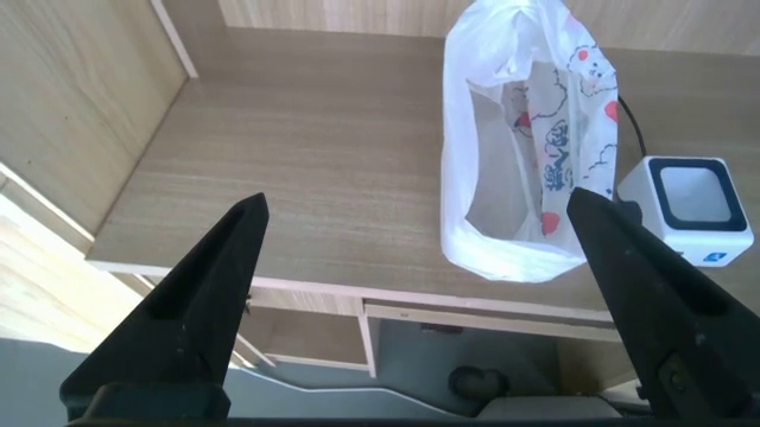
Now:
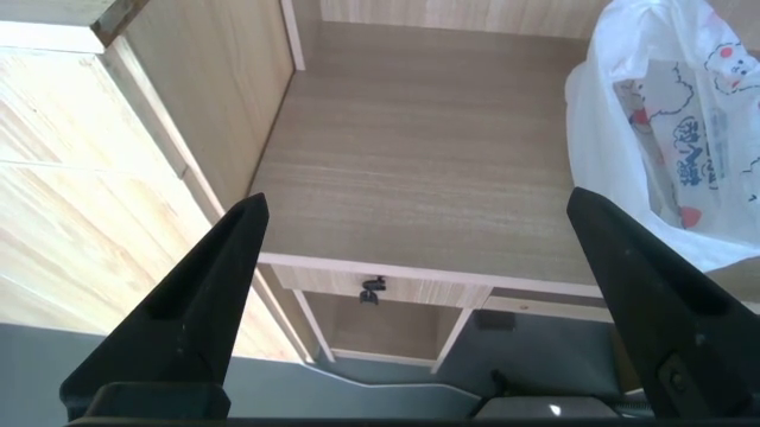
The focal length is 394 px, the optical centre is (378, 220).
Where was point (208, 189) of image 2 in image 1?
[46, 201]
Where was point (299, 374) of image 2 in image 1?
[242, 379]
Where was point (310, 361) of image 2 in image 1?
[250, 366]
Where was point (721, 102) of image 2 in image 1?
[583, 105]
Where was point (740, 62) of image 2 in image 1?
[595, 65]
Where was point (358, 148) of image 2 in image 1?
[233, 156]
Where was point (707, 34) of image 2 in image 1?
[566, 37]
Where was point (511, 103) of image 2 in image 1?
[399, 108]
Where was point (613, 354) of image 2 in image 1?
[558, 357]
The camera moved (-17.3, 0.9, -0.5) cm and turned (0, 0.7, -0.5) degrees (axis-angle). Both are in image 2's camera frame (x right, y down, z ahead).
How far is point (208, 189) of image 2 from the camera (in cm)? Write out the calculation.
In image 1: (46, 201)
Lens distortion: small
Without the rotation = (46, 201) rotated by (0, -0.7, 0.5) degrees = (38, 198)
Parallax in x = 38 - 208 = -170 px
Pixels from centre = 38 - 378 = -340 px
Depth = (focal length · move right - pixels from centre · move ahead) / parallax = (394 · (-17.3) - (-340) · (-0.5)) / (-170) = (-6816.2 - 170) / (-170) = -6986.2 / (-170) = 41.1 cm
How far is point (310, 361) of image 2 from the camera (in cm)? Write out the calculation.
In image 1: (250, 366)
Lens distortion: small
Without the rotation = (250, 366) rotated by (0, -0.7, 0.5) degrees = (243, 365)
Parallax in x = 243 - 310 = -67 px
Pixels from centre = 243 - 378 = -135 px
Depth = (focal length · move right - pixels from centre · move ahead) / parallax = (394 · (-17.3) - (-135) · (-0.5)) / (-67) = (-6816.2 - 67.5) / (-67) = -6883.7 / (-67) = 102.7 cm
